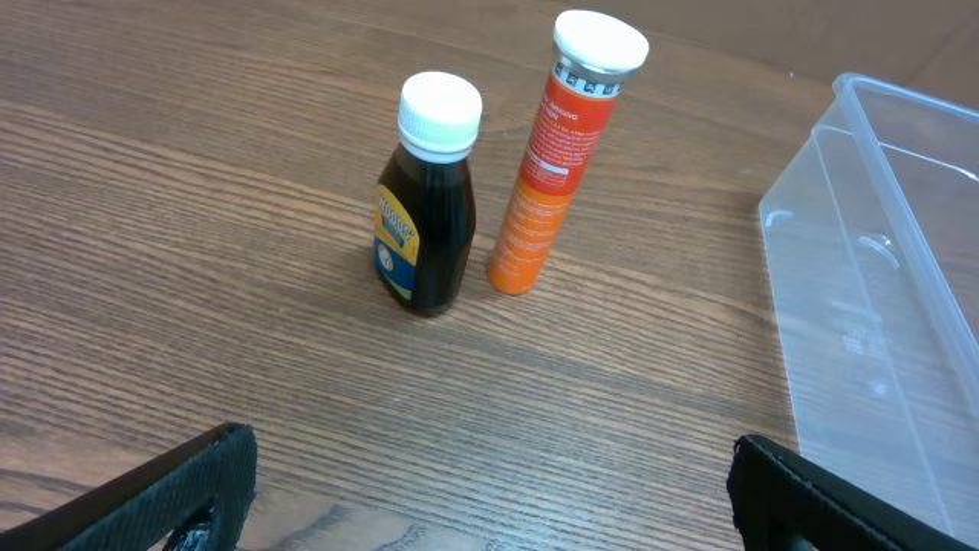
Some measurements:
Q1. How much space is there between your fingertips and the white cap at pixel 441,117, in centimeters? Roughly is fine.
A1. approx. 12 centimetres

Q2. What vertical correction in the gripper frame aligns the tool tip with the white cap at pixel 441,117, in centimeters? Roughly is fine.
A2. 5 centimetres up

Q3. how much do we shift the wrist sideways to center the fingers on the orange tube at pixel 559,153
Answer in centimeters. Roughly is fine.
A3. 3 centimetres right

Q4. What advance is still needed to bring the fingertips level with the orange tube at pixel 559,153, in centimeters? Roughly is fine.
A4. approx. 13 centimetres

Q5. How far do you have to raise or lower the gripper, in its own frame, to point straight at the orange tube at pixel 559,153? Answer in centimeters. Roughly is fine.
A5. 3 centimetres up

